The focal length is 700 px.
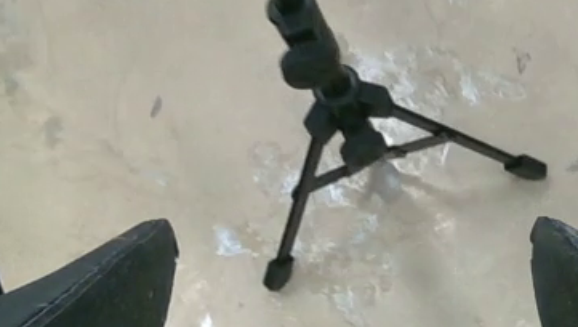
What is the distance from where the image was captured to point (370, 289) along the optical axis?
15.07 inches

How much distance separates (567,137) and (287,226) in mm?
164

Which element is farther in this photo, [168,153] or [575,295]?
[168,153]

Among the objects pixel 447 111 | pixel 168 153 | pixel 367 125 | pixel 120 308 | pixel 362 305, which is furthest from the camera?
pixel 168 153

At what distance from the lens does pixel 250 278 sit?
0.408 m

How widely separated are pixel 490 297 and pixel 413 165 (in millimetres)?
87

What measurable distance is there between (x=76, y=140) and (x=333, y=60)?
0.902 ft

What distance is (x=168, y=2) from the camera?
507 millimetres

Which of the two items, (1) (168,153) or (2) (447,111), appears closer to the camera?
(2) (447,111)

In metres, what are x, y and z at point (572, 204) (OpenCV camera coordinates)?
(0.154, 0.022, 0.364)

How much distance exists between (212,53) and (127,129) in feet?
0.248

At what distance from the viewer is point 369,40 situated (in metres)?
0.442

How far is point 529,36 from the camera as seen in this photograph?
16.07 inches

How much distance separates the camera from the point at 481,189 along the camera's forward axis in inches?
15.10

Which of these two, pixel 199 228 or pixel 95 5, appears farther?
pixel 95 5

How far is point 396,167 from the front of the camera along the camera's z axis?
0.405 metres

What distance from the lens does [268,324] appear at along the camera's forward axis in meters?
0.394

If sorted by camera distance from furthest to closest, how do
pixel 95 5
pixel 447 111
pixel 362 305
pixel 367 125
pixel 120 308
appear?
pixel 95 5
pixel 447 111
pixel 362 305
pixel 367 125
pixel 120 308

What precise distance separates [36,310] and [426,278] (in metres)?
0.301

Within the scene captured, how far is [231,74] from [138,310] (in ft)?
1.144

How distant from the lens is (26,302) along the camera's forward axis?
10.4cm

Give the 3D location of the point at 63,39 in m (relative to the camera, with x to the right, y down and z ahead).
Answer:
(-0.164, -0.091, 0.524)

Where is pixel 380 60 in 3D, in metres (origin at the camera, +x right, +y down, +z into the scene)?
(0.058, -0.065, 0.435)
